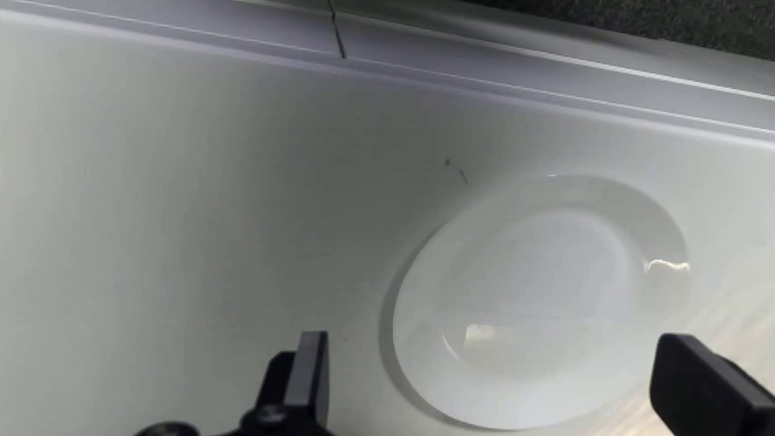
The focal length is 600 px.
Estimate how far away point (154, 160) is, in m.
0.317
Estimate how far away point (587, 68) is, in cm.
50.6
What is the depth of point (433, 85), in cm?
31.2
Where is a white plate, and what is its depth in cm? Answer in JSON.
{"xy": [544, 309], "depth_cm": 39.0}
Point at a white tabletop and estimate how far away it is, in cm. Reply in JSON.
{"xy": [171, 186], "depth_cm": 32.5}
